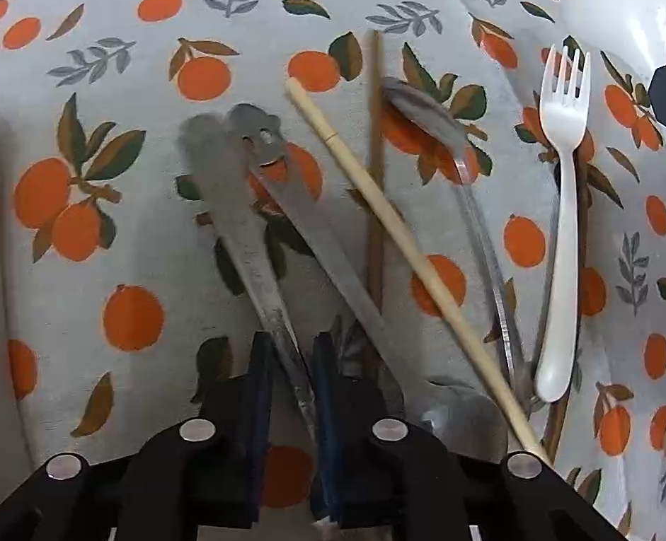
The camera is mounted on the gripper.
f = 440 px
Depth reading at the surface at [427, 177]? 6.1 inches.
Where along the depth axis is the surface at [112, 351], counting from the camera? 4.8 inches.
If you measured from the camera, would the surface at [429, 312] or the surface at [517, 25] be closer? The surface at [429, 312].
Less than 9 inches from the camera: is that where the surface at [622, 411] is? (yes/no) Yes.
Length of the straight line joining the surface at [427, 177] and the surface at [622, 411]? 5.1 inches.
